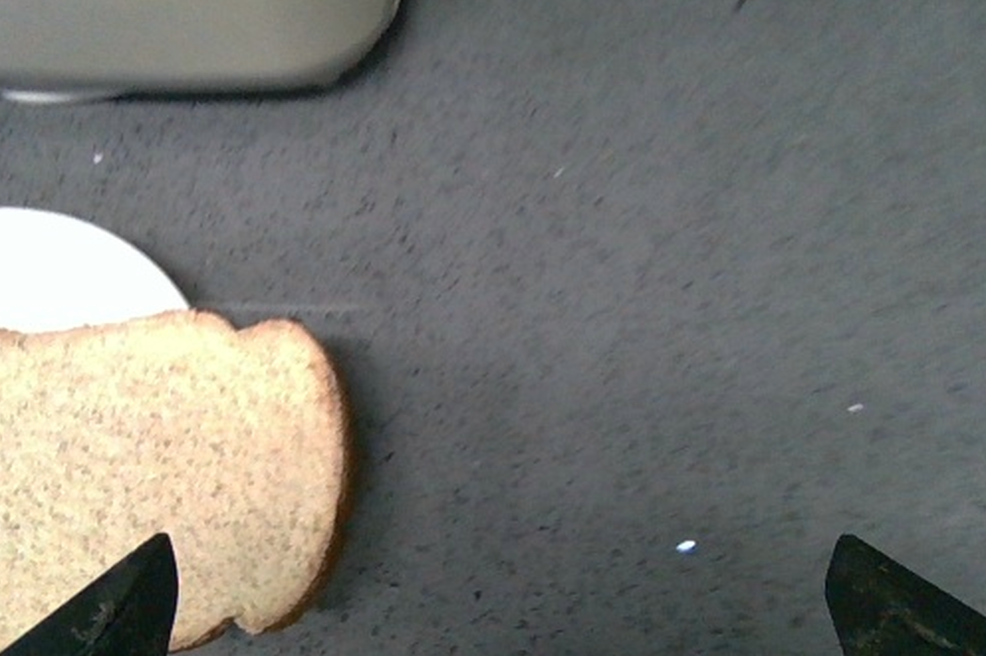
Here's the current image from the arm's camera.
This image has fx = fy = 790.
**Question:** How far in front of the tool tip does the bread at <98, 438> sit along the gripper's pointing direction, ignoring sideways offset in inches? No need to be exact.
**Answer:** 5 inches

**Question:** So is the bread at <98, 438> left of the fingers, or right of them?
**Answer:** left

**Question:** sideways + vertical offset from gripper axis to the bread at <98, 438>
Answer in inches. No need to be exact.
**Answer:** left: 4 inches / down: 3 inches

